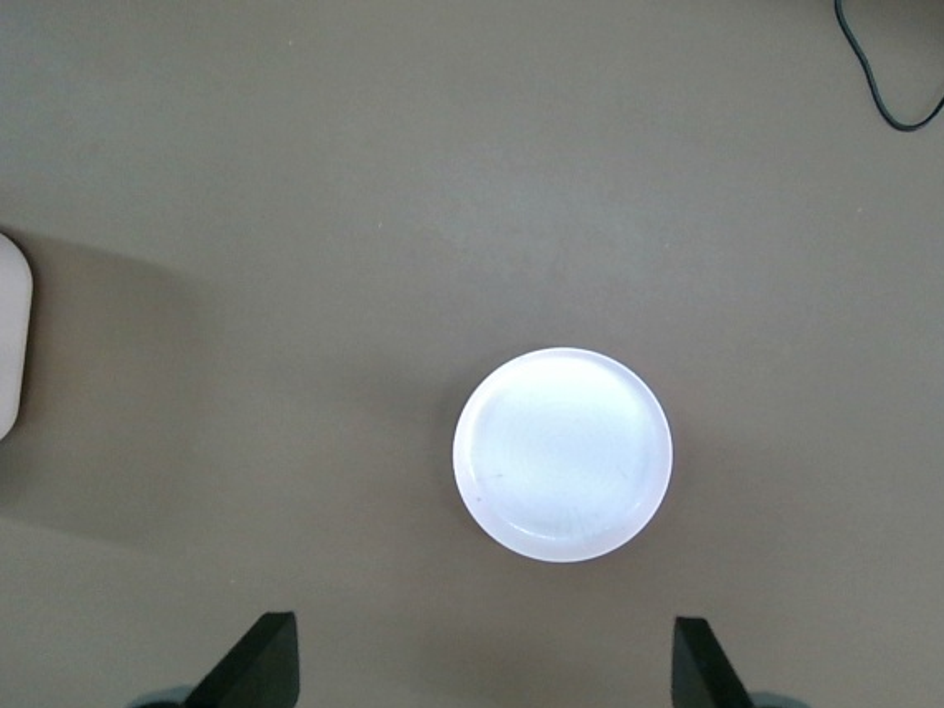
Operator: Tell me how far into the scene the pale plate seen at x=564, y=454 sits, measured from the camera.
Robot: approx. 21.9 inches
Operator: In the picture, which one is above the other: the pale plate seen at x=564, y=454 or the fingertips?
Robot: the pale plate seen at x=564, y=454
